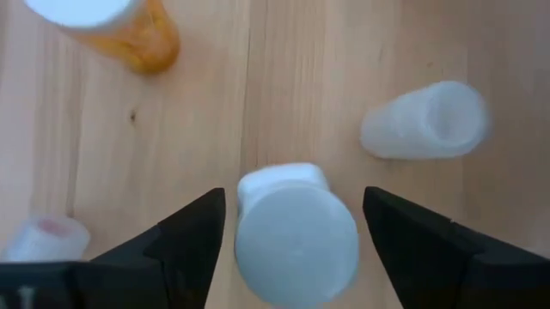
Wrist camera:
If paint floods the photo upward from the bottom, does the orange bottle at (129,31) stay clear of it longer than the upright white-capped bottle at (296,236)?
yes

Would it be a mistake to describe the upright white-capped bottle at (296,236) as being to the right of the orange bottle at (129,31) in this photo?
no

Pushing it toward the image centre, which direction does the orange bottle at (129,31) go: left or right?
right

